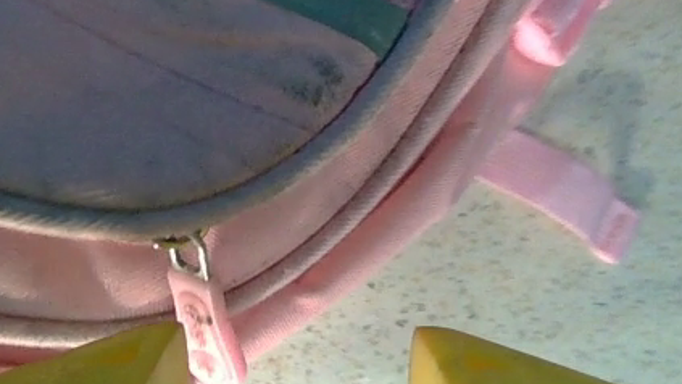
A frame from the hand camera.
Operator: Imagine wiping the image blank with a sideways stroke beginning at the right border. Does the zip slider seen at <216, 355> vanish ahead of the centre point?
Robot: no
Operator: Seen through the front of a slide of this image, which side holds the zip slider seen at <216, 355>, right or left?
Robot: left
